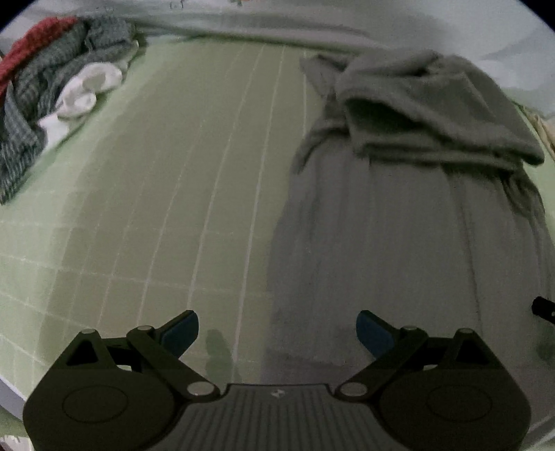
Q: Given 300 mm, is the point at 322,348 nearer the camera than that?
A: yes
Q: Is the point at 289,185 more distant from the camera than 340 mm?
A: no
Q: The point at 155,267: more than 400 mm from the lens or not?
A: no
Q: distance from camera to the point at 159,52? A rough figure will do. Answer in a sentence.
A: The distance from the camera to the point at 159,52 is 392 mm.
